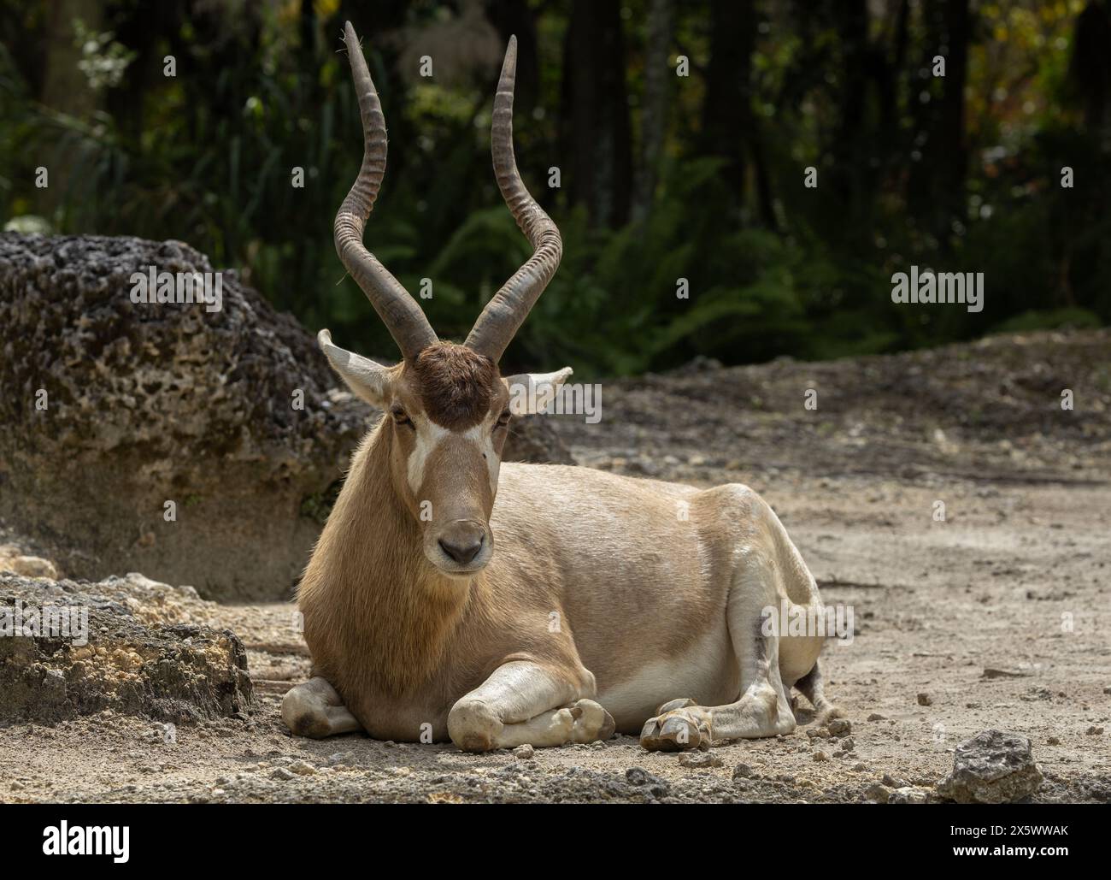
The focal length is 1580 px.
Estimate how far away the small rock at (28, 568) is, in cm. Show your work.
Edges: (0, 563), (56, 570)
Real size ≈ 27.1 cm
Apparent size = sqrt((56 - 0)^2 + (570 - 563)^2) = 56 px
Distance = focal length * real size / apparent size = 1580 * 27.1 / 56 = 764.6 cm
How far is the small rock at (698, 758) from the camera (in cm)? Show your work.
Edges: (677, 760), (722, 758)
Real size ≈ 16.5 cm
Apparent size = sqrt((722 - 677)^2 + (760 - 758)^2) = 45 px
Distance = focal length * real size / apparent size = 1580 * 16.5 / 45 = 579.3 cm
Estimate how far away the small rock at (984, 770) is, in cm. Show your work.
Edges: (941, 782), (1041, 782)
Real size ≈ 32.0 cm
Apparent size = 1041 - 941 = 100 px
Distance = focal length * real size / apparent size = 1580 * 32.0 / 100 = 505.6 cm
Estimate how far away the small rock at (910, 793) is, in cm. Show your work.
Edges: (888, 794), (929, 794)
Real size ≈ 13.2 cm
Apparent size = 929 - 888 = 41 px
Distance = focal length * real size / apparent size = 1580 * 13.2 / 41 = 508.7 cm
